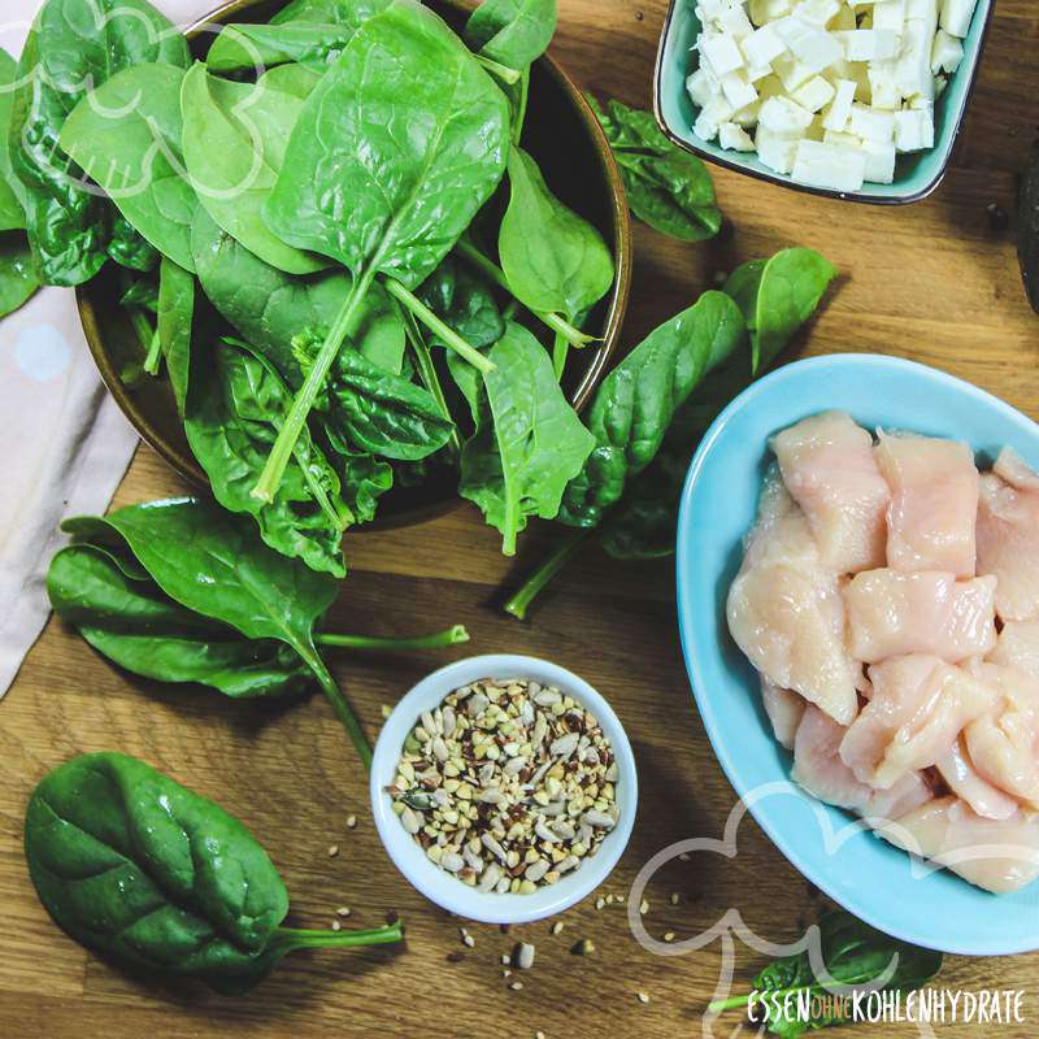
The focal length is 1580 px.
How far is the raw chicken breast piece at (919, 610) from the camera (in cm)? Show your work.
Edges: (845, 617), (994, 613)
Physical size ≈ 4.4 cm
Size in the image = sqrt((994 - 845)^2 + (617 - 613)^2) = 149 px
Distance = focal length * physical size / size in the image = 1580 * 4.4 / 149 = 46.7 cm
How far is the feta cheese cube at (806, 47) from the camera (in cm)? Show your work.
Edges: (781, 19), (835, 64)
Physical size ≈ 2.1 cm
Size in the image = sqrt((835 - 781)^2 + (64 - 19)^2) = 70 px
Distance = focal length * physical size / size in the image = 1580 * 2.1 / 70 = 47.4 cm
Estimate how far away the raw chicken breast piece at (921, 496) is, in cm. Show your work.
Edges: (926, 436), (926, 571)
Physical size ≈ 4.1 cm
Size in the image = 571 - 436 = 135 px
Distance = focal length * physical size / size in the image = 1580 * 4.1 / 135 = 48.0 cm
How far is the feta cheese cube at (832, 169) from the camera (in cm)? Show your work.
Edges: (794, 160), (864, 170)
Physical size ≈ 2.2 cm
Size in the image = sqrt((864 - 794)^2 + (170 - 160)^2) = 71 px
Distance = focal length * physical size / size in the image = 1580 * 2.2 / 71 = 49.0 cm
